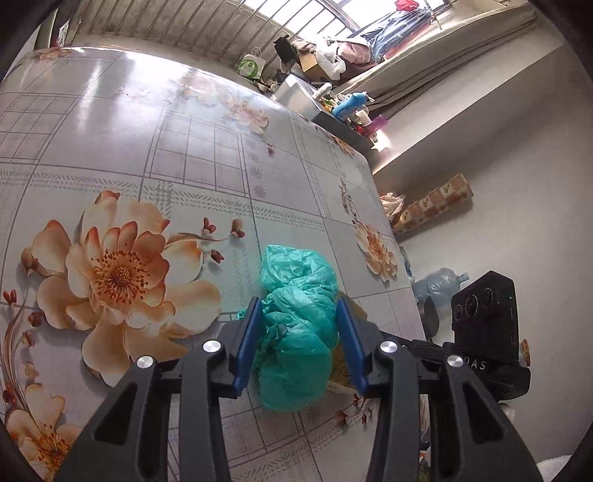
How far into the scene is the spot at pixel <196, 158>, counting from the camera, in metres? approximately 0.177 metres
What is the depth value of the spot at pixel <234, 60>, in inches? approximately 58.3 inches
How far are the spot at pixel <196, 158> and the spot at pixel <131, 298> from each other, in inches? approximately 5.2 inches
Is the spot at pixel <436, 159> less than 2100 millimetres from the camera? yes
